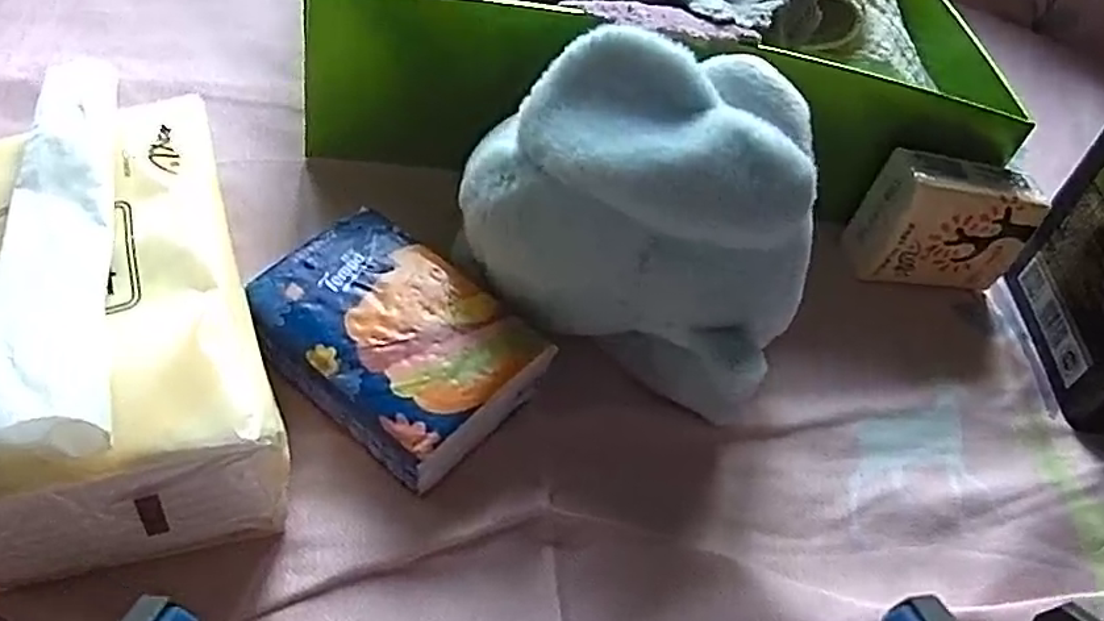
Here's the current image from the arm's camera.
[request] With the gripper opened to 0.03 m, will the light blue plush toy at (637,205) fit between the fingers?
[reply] No.
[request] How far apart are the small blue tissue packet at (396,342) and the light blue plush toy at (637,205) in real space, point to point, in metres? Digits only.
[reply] 0.069
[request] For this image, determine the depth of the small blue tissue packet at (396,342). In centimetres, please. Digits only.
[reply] 20.2
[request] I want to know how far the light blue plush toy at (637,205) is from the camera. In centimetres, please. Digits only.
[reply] 18.6
